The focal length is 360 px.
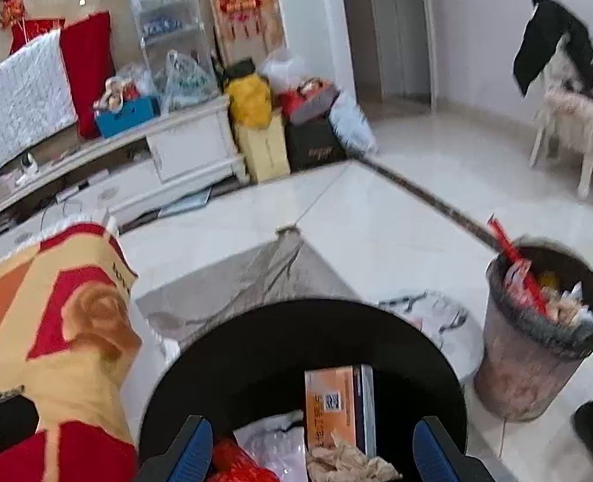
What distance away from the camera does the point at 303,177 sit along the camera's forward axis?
184.7 centimetres

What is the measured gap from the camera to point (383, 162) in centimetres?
189.7

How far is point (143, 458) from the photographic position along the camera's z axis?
0.575 ft

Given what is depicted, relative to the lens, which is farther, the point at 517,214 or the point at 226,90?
the point at 226,90

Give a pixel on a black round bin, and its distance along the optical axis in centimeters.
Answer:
(297,325), 27.4 centimeters

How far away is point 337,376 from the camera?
0.275 metres

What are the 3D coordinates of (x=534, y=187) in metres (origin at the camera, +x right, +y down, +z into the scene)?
(1.167, -0.342, 1.514)

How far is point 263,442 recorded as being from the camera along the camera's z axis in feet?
0.868

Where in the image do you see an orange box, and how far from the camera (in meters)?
(334, 401), 0.268 meters

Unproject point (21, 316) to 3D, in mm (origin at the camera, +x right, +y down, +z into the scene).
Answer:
(-306, 60, 308)

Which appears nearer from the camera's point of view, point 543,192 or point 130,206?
point 543,192

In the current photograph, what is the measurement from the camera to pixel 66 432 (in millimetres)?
180

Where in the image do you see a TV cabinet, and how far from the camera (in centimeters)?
(187, 145), 170.6 centimeters

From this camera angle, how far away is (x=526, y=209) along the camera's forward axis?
1327 mm

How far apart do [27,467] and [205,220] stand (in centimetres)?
148.1

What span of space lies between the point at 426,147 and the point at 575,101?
0.986 metres

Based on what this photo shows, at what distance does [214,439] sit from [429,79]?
4132 mm

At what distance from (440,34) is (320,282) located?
2807mm

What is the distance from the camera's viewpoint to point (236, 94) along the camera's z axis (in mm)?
1647

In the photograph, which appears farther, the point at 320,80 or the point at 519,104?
the point at 519,104
